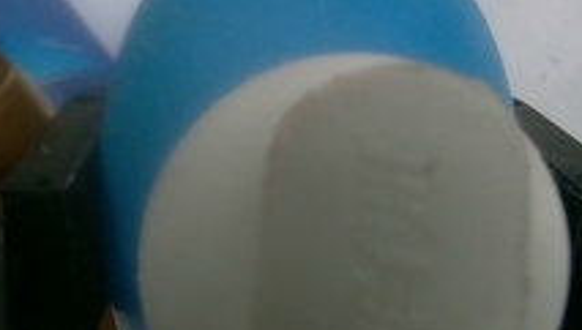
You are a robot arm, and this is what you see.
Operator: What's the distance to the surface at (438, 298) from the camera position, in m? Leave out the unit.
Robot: 0.068
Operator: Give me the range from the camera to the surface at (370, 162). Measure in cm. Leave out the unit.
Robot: 6.5
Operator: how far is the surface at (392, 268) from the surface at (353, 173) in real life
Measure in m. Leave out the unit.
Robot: 0.011
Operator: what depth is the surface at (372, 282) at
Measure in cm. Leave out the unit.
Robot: 6.7
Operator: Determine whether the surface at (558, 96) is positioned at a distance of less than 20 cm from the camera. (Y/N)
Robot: N
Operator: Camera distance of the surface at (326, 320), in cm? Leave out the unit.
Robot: 6.7
